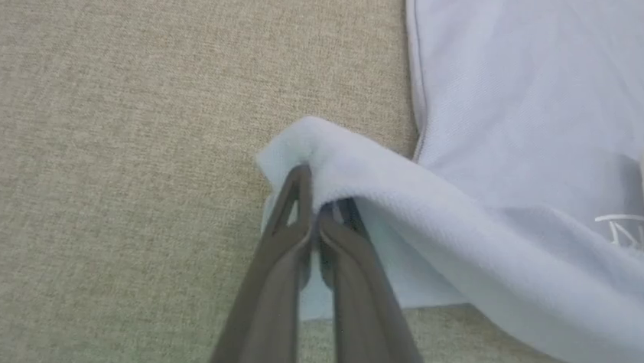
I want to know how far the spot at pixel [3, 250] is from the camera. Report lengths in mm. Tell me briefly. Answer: 114 mm from the camera.
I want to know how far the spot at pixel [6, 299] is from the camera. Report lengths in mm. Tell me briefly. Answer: 110 mm from the camera.
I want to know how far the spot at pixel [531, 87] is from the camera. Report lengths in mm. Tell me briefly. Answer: 191 mm from the camera.
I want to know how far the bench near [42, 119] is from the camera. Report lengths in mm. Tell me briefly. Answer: 131 mm from the camera.
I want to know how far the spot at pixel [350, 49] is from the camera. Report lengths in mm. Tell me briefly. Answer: 172 mm from the camera.
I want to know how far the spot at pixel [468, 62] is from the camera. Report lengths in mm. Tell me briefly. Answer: 183 mm from the camera.
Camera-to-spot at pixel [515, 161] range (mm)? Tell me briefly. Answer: 170 mm.
